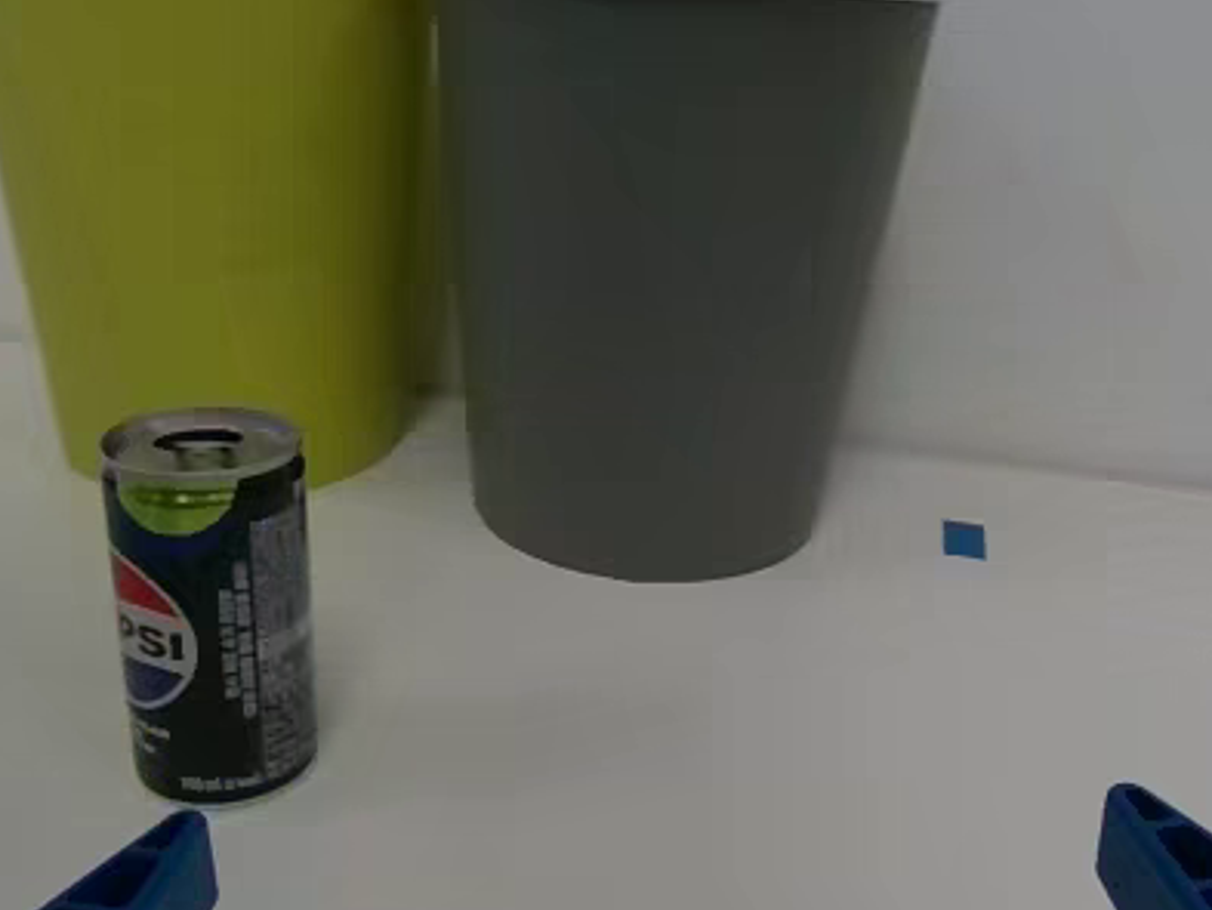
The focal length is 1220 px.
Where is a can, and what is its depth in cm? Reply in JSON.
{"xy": [208, 538], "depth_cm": 30.9}
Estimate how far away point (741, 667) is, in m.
0.44
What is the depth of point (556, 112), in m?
0.41
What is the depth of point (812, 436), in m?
0.49
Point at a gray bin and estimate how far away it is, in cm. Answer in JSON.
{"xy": [664, 257], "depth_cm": 43.0}
